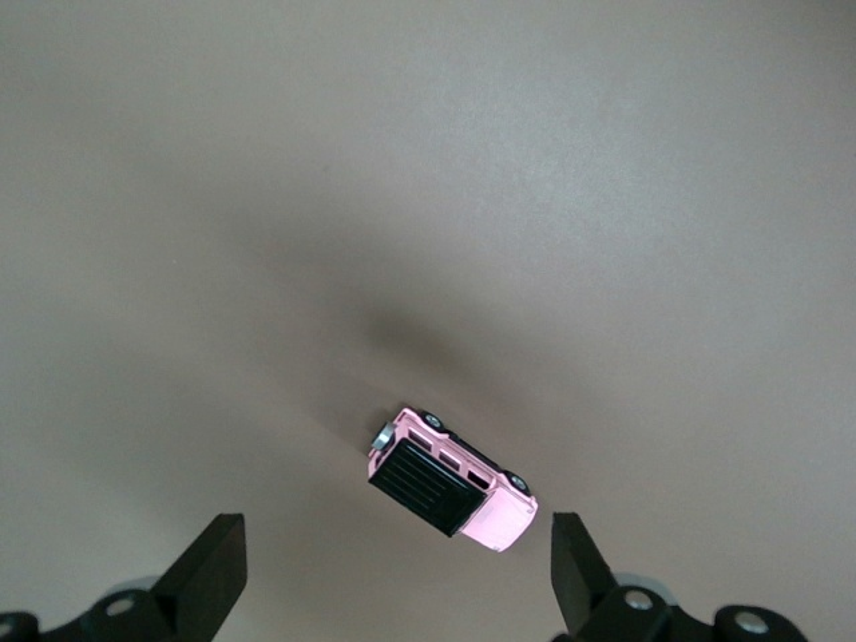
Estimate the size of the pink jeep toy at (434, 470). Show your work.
True size ≈ 12.7 cm
Opposite edges: (378, 432), (523, 531)
Size in pixels = √((523 - 378)² + (531 - 432)²) = 176 px
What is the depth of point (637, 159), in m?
0.34
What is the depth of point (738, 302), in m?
0.35
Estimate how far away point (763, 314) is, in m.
0.35
